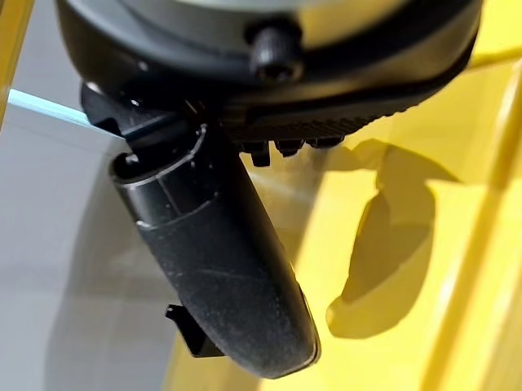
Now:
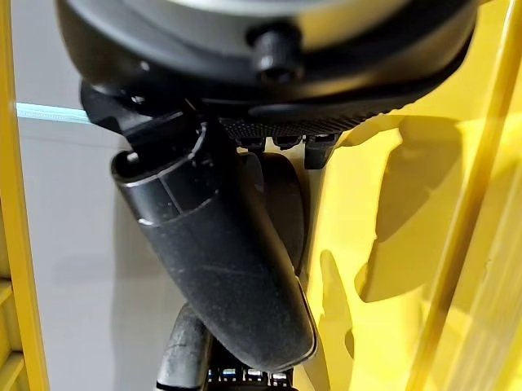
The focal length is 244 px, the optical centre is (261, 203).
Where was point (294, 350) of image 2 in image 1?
on the gripper
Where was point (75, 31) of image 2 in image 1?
on the gripper
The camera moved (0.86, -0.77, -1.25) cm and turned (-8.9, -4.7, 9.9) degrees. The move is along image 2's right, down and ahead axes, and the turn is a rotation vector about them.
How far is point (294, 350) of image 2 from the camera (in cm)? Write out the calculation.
Same point in image 1: it moves with the camera, so can't triangulate
Depth by eye ~ 7.9 cm
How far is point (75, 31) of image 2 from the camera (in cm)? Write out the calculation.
Same point in image 1: it moves with the camera, so can't triangulate
Depth by eye ~ 4.6 cm
